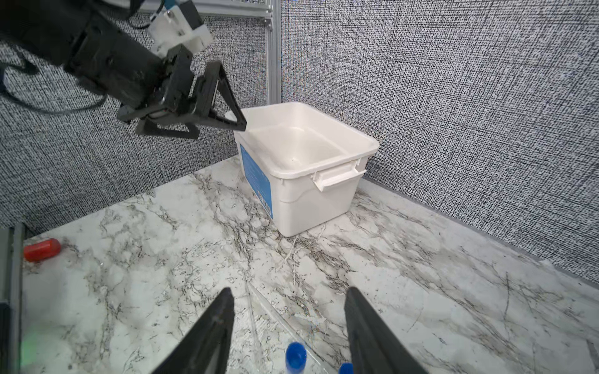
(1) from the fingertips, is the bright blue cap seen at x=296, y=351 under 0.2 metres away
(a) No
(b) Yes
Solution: b
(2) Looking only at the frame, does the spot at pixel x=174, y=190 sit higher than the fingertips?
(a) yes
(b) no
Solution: a
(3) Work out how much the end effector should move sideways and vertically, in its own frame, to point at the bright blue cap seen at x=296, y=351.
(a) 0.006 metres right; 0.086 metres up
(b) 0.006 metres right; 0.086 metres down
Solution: b
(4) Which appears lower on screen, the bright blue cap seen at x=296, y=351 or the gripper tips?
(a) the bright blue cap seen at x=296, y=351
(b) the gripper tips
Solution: a
